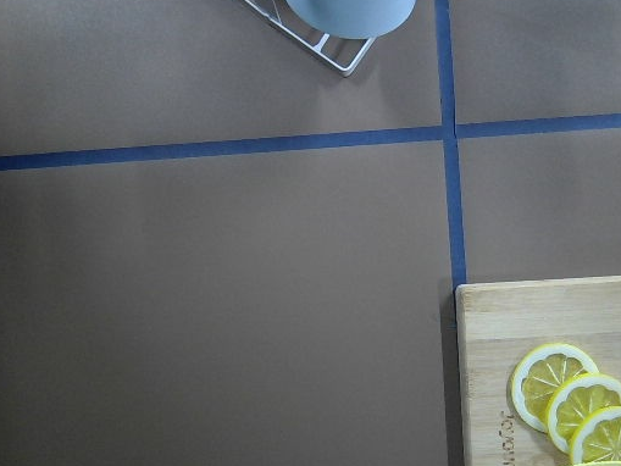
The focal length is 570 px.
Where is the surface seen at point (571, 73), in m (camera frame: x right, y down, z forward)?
(0.180, -0.110, 0.384)

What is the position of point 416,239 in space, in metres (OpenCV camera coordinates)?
(0.073, 0.005, 0.389)

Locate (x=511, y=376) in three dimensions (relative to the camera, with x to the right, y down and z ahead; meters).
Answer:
(0.133, 0.095, 0.368)

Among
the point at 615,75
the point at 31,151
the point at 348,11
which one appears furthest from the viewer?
the point at 31,151

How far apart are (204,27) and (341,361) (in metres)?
0.25

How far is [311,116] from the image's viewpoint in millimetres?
395

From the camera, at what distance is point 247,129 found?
0.40 meters

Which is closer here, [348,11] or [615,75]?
[348,11]

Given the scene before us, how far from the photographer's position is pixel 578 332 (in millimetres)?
366

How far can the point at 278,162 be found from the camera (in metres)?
0.40

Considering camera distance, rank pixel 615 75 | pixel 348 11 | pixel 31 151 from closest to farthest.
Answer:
1. pixel 348 11
2. pixel 615 75
3. pixel 31 151

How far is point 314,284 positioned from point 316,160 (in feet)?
0.28

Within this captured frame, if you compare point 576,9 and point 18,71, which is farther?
point 18,71

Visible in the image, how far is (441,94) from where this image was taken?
0.39 m

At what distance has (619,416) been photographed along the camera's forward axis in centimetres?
35.4

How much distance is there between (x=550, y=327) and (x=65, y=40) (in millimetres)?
387

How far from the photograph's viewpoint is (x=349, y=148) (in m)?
0.39

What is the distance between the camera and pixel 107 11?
0.41m

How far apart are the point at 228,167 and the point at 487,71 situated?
0.19m

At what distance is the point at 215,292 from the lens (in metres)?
0.40

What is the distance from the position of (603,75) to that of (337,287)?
235 mm

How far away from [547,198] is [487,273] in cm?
6.6
